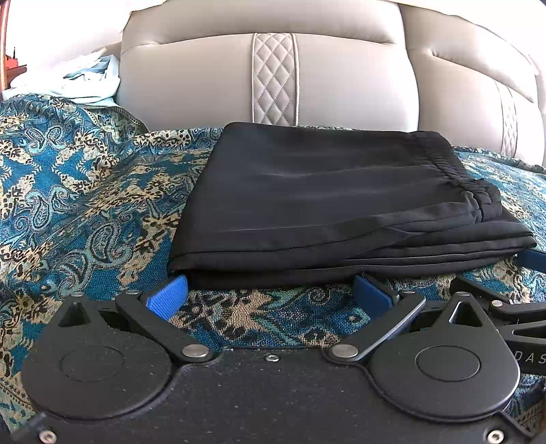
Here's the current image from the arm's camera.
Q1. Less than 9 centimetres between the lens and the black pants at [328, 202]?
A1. no

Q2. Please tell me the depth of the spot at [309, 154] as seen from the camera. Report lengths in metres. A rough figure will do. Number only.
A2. 0.28

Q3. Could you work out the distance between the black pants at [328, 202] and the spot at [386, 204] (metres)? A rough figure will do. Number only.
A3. 0.05

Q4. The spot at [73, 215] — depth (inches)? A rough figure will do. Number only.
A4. 9

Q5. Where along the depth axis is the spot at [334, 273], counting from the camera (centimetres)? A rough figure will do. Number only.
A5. 15

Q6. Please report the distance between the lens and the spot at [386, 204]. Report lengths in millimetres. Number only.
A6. 189

